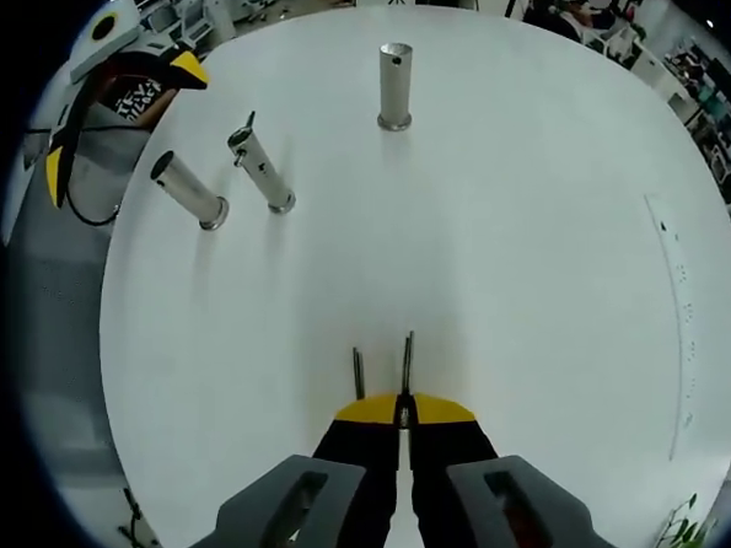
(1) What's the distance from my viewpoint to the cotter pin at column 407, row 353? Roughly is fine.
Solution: 5 in
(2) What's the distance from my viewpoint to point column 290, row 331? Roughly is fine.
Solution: 6 in
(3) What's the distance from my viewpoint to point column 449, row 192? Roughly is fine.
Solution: 6 in
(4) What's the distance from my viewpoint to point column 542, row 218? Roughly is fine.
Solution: 6 in
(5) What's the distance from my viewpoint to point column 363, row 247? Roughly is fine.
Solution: 6 in
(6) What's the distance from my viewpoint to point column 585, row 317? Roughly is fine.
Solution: 5 in
